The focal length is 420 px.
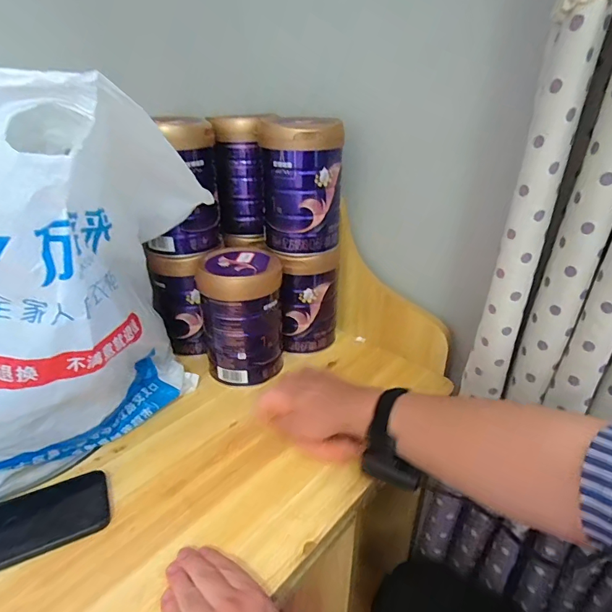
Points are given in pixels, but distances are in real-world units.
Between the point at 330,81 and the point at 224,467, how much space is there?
69.7cm

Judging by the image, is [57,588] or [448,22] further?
[448,22]

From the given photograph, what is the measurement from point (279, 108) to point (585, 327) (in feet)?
2.404

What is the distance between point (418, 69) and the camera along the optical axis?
2.173 feet

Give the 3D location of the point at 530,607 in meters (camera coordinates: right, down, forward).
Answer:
(0.319, 0.429, 0.590)

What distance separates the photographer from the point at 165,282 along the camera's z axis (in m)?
0.679

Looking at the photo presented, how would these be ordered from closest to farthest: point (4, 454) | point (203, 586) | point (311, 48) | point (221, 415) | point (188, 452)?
1. point (203, 586)
2. point (4, 454)
3. point (188, 452)
4. point (221, 415)
5. point (311, 48)

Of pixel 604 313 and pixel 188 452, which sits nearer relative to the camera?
pixel 604 313

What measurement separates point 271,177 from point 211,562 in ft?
1.623

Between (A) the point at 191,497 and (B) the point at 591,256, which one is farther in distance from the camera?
(A) the point at 191,497

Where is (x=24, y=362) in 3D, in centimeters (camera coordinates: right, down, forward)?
(-27.2, 5.5, 40.1)

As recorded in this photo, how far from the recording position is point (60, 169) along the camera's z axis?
35.1 centimetres

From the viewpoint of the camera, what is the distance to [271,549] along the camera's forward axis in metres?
0.436

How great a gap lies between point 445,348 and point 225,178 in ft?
1.498

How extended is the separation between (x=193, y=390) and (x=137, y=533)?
0.776ft

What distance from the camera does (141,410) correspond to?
1.913 ft

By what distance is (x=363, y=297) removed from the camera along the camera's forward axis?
776 millimetres

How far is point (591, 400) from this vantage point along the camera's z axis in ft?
1.461

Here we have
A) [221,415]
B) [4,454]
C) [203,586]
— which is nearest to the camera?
[203,586]

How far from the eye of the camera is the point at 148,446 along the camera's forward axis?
557 millimetres

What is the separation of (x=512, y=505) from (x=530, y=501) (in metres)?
0.016

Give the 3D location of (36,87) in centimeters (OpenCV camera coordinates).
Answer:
(-20.9, -16.9, 32.1)

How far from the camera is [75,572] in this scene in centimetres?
41.2
